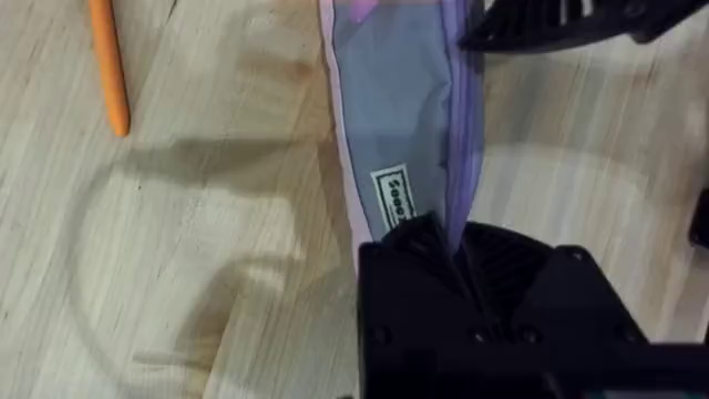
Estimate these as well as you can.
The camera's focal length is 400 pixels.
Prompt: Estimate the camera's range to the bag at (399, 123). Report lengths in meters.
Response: 0.200 m

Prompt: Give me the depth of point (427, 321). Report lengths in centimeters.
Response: 11.9 cm

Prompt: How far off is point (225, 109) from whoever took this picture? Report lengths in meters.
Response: 0.254 m

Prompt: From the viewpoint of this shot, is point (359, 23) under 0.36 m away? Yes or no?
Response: yes

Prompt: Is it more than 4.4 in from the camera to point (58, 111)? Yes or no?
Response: yes

